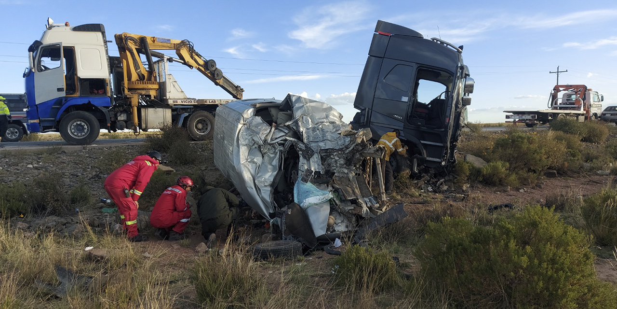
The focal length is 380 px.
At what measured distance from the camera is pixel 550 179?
31.2 feet

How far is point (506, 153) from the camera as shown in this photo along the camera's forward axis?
9.74 m

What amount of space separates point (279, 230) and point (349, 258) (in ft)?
6.16

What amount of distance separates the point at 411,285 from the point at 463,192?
18.0 ft

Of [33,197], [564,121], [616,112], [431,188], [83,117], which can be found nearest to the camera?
[33,197]

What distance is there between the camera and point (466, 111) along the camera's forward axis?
8.59 metres

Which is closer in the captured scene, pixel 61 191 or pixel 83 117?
pixel 61 191

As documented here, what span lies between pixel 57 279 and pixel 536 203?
7.53 metres

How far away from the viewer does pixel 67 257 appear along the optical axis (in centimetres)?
424

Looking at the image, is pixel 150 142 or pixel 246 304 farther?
pixel 150 142

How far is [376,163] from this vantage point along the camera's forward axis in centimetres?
597

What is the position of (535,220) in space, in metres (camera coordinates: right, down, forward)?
(1.84, 0.54, 3.12)

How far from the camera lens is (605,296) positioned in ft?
9.03

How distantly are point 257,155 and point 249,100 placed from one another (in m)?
2.03

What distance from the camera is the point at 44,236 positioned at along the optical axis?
5.11m

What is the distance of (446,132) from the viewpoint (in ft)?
25.7

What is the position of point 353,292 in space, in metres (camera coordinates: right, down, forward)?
(0.39, 1.18, 3.29)

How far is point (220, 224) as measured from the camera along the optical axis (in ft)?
18.4

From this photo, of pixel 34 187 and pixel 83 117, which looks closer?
pixel 34 187

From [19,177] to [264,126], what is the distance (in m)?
6.28

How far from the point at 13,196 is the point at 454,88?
8337 mm

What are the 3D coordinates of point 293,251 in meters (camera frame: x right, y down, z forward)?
(-0.18, 1.15, 4.58)

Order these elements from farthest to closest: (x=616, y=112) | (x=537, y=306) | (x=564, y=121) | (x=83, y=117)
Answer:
(x=616, y=112) → (x=564, y=121) → (x=83, y=117) → (x=537, y=306)
